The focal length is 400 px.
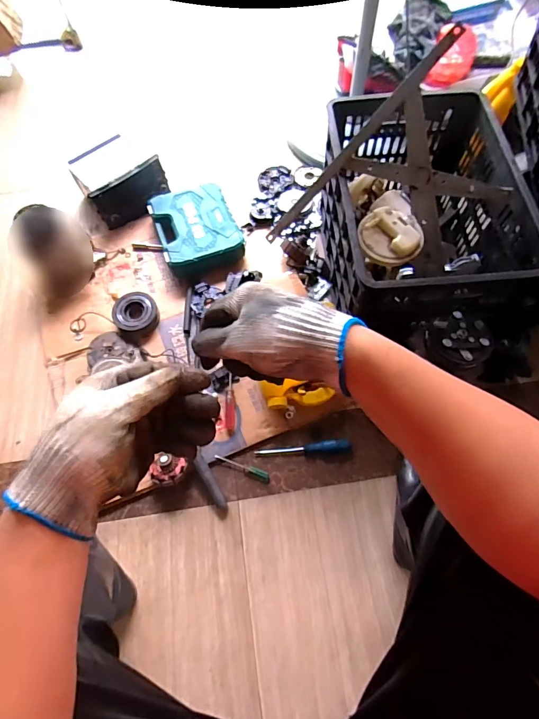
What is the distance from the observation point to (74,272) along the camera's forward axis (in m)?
1.033

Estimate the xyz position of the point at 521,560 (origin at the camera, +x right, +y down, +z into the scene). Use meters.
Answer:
(0.165, 0.132, 0.259)

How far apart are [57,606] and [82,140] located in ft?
4.679

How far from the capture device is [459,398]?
10.17 inches

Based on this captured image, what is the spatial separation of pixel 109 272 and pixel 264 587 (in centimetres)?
83.5

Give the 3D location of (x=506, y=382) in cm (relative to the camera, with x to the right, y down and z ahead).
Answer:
(51.1, 5.0, 85.1)

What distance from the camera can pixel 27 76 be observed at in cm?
154.7

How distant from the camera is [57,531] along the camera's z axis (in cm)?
26.7

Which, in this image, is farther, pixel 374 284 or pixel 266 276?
pixel 266 276

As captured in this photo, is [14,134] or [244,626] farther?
[14,134]

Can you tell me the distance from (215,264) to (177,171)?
369 mm

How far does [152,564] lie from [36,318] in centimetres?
65.7

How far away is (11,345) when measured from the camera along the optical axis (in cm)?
97.3

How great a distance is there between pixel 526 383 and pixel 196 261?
33.47 inches

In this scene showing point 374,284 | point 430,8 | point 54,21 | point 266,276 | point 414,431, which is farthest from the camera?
point 54,21

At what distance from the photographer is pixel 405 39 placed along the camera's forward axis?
1116mm

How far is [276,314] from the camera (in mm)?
292

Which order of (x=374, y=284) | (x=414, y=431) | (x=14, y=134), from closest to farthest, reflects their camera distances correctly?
(x=414, y=431) → (x=374, y=284) → (x=14, y=134)

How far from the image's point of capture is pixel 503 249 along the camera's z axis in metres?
0.811

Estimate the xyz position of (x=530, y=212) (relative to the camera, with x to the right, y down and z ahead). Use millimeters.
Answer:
(472, -266, 714)

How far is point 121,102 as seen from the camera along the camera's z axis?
1442mm

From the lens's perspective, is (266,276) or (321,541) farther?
(266,276)

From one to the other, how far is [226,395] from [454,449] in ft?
2.125
